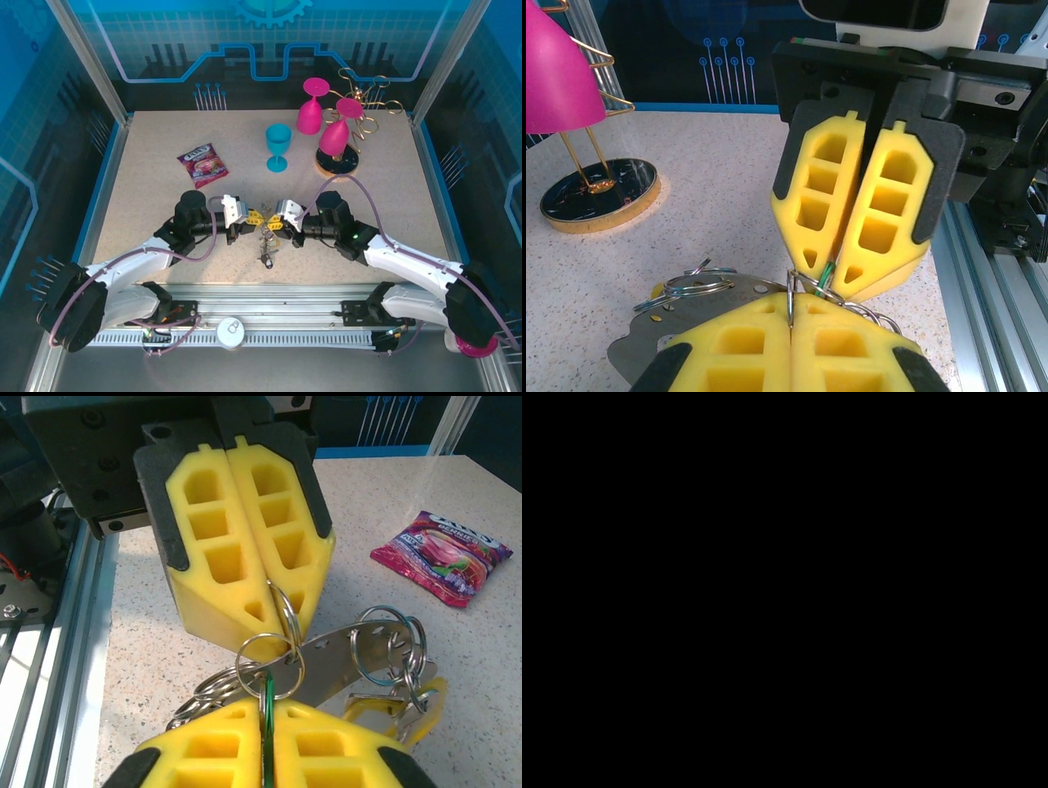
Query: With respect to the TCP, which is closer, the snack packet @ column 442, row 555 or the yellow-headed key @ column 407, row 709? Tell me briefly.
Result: The yellow-headed key.
